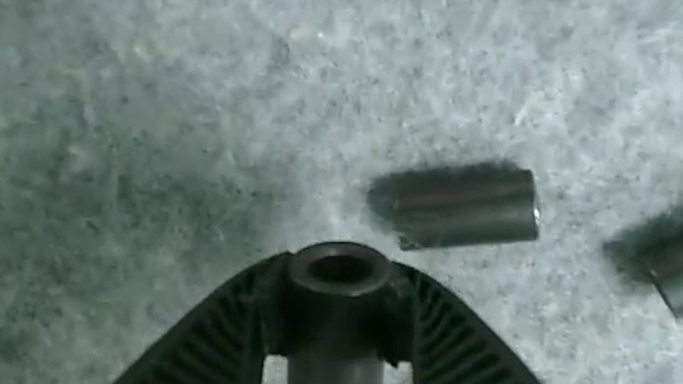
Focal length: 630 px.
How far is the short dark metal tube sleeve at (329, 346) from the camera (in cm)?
10.7
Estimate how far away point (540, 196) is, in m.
0.159
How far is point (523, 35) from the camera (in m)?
0.151
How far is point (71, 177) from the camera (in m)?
0.176
